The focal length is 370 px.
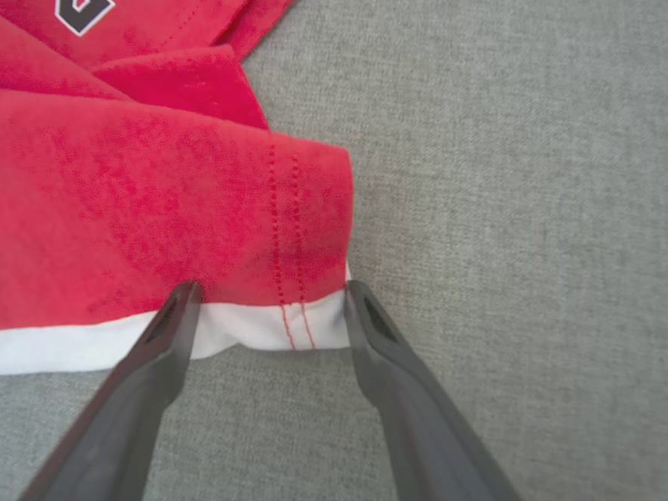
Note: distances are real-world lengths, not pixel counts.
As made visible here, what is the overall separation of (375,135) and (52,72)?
0.089m

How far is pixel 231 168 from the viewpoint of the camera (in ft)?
0.269

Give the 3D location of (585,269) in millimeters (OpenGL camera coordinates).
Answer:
(66, -5, -106)

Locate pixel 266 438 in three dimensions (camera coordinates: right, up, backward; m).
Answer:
(-0.018, -0.049, -0.095)

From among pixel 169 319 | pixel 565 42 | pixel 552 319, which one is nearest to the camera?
pixel 169 319

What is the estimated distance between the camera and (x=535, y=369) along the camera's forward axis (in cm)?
10.1

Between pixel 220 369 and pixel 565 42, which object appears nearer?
pixel 220 369

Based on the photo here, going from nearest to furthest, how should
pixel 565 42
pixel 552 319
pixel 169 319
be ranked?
pixel 169 319, pixel 552 319, pixel 565 42

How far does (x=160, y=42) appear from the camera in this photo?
0.354 feet

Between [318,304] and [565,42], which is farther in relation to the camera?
[565,42]

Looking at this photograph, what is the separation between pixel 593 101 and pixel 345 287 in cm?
9.5

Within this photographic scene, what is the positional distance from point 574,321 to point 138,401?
106 mm

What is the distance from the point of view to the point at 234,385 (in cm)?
9.7

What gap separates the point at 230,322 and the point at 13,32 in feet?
0.308

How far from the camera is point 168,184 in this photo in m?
0.082

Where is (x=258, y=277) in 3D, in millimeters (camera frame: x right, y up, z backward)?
(-18, -7, -89)

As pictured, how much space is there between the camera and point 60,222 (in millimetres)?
84

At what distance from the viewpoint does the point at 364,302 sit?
0.091 meters

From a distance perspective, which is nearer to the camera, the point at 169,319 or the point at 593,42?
the point at 169,319

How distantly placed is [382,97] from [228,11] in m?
0.054

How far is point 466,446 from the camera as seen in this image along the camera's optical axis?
0.065m

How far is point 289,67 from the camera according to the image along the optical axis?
11.7cm

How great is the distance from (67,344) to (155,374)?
0.041 metres
